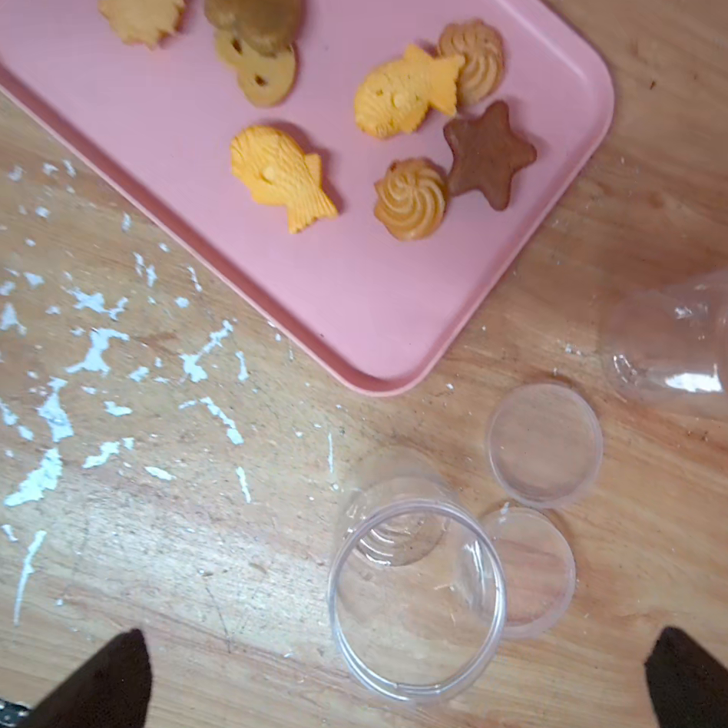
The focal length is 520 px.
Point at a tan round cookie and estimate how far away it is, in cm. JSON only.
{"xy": [142, 2], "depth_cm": 27.3}
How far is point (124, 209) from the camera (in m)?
0.289
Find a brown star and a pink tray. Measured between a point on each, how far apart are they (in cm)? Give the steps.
Brown star: at (490, 153), depth ≈ 27.8 cm
Pink tray: at (372, 300), depth ≈ 29.2 cm
Offset across the image ≈ 9.7 cm
Depth offset = 29.2 − 27.8 = 1.4 cm
Total distance = √(offset across the image² + depth offset²) = √(9.7² + 1.4²) = 9.8 cm
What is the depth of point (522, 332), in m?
0.297
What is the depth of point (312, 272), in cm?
29.0
